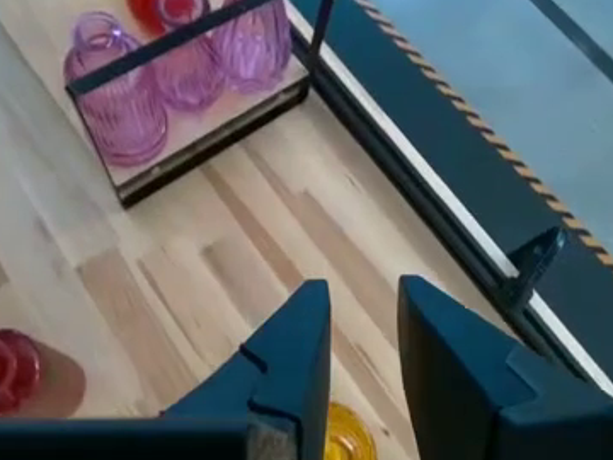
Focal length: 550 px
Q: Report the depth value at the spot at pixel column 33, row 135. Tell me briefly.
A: Maybe 48.9 centimeters.
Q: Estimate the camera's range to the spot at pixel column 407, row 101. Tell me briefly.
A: 155.5 centimeters or so.
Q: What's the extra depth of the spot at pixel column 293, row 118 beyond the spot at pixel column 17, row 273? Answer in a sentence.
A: The spot at pixel column 293, row 118 is farther by 8.3 centimeters.
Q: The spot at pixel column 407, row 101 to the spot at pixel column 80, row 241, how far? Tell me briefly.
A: 124.9 centimeters
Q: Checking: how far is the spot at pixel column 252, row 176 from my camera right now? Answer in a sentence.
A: It's 50.5 centimeters away.
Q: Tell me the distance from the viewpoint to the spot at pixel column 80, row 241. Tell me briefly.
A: Approximately 46.4 centimeters.
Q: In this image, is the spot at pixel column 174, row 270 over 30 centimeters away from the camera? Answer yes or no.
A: Yes
